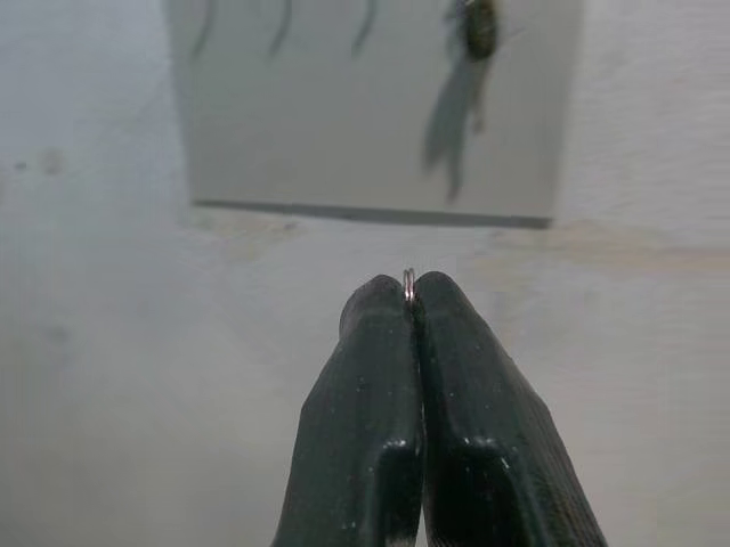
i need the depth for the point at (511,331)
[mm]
approximately 360 millimeters
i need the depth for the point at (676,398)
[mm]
approximately 347 millimeters
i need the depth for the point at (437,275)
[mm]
approximately 96 millimeters
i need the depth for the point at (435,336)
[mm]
approximately 73 millimeters
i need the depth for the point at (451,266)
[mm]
approximately 352 millimeters
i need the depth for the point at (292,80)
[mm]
approximately 331 millimeters
